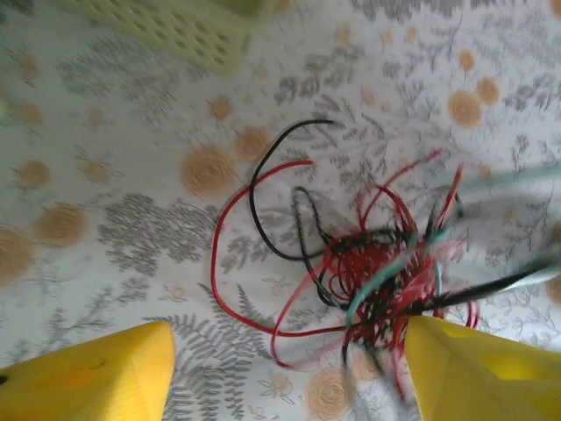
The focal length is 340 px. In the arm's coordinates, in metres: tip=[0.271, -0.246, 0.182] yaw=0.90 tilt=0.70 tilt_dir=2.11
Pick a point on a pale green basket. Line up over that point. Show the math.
Pale green basket: at (209, 32)
Where the gripper would land: (224, 299)
Gap right in the image ~ -0.021 m
Gap up in the image ~ 0.171 m
Image right, in the arm's axes = (cos(yaw), sin(yaw)) = (cos(0.90), sin(0.90)) = (0.622, 0.783)
Image up, in the arm's axes = (-sin(yaw), cos(yaw)) = (-0.783, 0.622)
Move = gap right * image right + gap up * image up = -0.021 * (0.622, 0.783) + 0.171 * (-0.783, 0.622) = (-0.147, 0.090) m
New position = tip + move = (0.271, -0.246) + (-0.147, 0.090) = (0.124, -0.156) m
Length of the move = sqrt((-0.147)**2 + 0.090**2) = 0.172 m
Lined up to begin with (within 0.02 m)? 0.172 >= 0.02, so no
